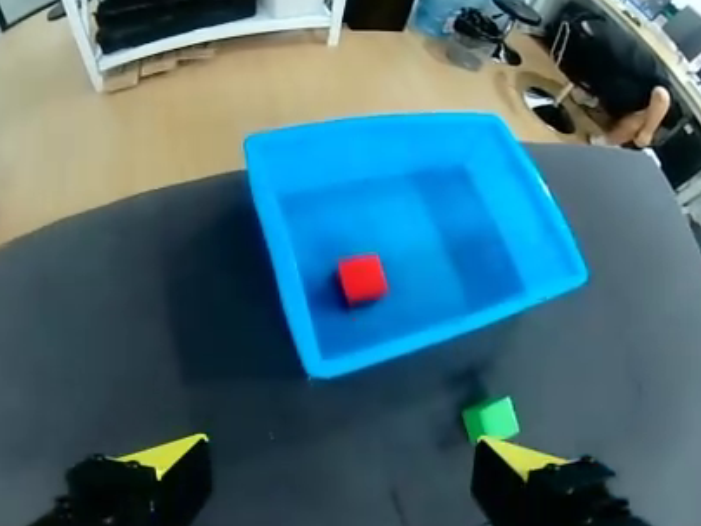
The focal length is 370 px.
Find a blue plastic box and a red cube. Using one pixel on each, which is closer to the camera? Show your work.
Blue plastic box: at (438, 195), depth ≈ 31.7 cm
Red cube: at (361, 273), depth ≈ 24.9 cm
Depths: 24.9 < 31.7
Closer: red cube
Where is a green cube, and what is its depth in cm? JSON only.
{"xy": [491, 417], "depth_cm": 23.8}
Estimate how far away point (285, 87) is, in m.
1.28
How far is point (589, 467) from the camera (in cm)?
6.0
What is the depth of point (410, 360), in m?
0.27
